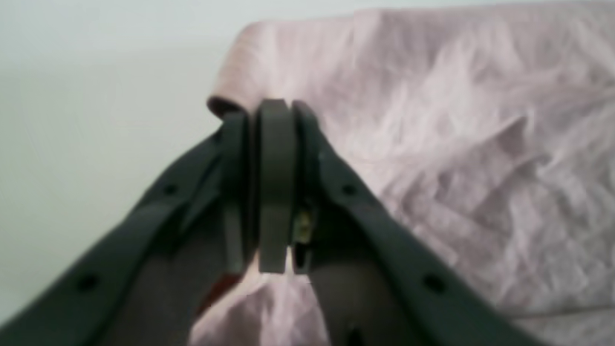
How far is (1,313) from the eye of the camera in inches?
6.88

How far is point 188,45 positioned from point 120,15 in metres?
0.035

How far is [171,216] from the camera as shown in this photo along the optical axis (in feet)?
0.246

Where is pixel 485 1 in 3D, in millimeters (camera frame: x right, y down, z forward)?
(95, -93, 223)

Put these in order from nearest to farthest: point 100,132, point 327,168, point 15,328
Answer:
1. point 15,328
2. point 327,168
3. point 100,132

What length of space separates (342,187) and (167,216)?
37 mm

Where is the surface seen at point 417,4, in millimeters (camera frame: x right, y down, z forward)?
(58, -90, 215)

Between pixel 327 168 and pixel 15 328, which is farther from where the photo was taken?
pixel 327 168

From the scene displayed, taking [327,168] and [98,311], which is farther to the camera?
[327,168]

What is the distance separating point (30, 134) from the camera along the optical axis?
0.175 meters

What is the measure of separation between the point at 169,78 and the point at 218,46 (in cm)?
2.9

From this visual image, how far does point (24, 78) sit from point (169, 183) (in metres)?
0.143

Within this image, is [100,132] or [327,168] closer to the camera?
[327,168]

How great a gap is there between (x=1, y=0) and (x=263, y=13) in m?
0.124

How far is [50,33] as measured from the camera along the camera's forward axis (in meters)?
0.176

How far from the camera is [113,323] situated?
55mm

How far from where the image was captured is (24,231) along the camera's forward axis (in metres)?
0.176

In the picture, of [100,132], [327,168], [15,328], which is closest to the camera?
[15,328]

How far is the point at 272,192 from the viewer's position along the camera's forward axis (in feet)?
0.310

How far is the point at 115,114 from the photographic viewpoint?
18.4cm

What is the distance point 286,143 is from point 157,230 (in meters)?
0.038

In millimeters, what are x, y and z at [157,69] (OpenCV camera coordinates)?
(-73, -51, 188)

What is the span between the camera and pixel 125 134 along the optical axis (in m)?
0.185
